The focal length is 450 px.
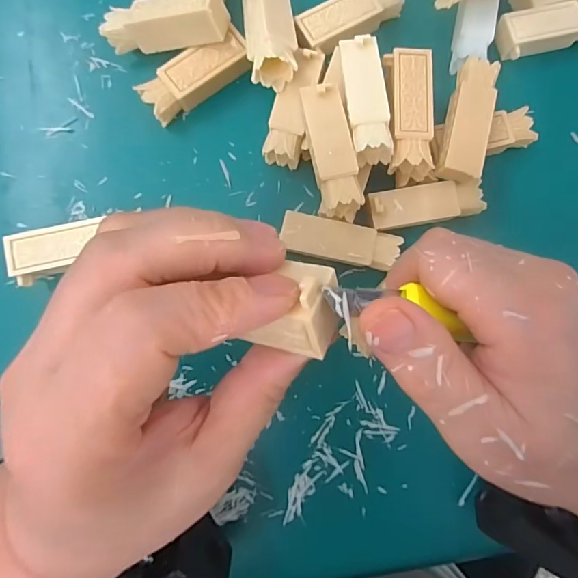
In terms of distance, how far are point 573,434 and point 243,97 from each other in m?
0.220

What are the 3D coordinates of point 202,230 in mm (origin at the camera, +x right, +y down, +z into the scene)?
(-22, -16, 121)

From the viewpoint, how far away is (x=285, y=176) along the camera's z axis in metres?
0.246

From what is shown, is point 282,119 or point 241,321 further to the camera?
point 282,119

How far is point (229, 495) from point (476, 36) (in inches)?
10.79

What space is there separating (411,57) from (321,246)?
0.345 ft

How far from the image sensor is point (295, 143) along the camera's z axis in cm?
22.8

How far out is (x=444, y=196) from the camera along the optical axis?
0.226m

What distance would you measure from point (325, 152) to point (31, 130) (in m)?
0.159

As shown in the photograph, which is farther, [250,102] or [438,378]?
[250,102]

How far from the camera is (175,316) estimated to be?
10.7cm

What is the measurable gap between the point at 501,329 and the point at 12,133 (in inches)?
10.16

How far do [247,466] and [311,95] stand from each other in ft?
0.609

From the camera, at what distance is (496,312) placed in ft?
0.434

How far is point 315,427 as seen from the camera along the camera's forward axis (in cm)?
24.5

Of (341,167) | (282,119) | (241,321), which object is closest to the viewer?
(241,321)

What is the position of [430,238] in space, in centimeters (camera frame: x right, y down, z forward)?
(4.8, -1.7, 14.6)

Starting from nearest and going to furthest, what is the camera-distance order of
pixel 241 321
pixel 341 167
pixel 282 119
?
pixel 241 321 < pixel 341 167 < pixel 282 119

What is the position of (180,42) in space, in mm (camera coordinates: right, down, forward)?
(-54, -125, 224)

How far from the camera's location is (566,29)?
0.223m

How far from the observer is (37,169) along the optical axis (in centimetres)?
25.0

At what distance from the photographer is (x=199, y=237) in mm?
120

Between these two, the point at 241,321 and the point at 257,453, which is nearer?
the point at 241,321
